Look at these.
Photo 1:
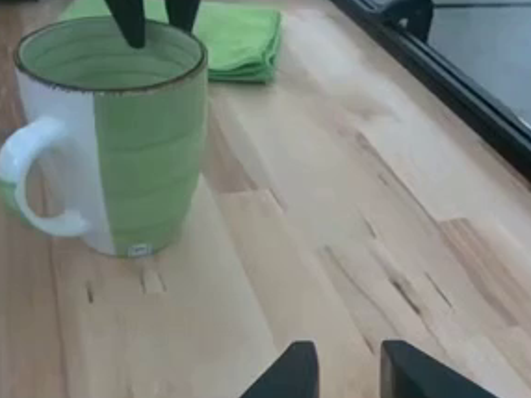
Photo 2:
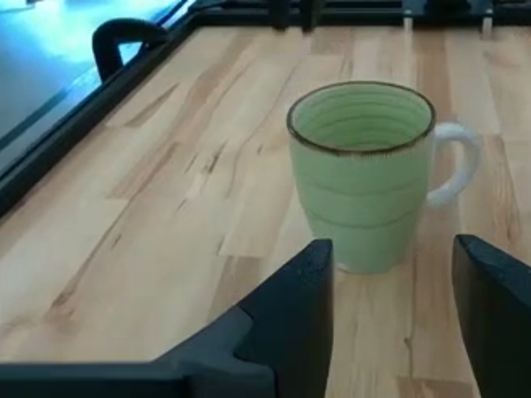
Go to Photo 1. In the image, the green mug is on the left.
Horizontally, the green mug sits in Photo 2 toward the right.
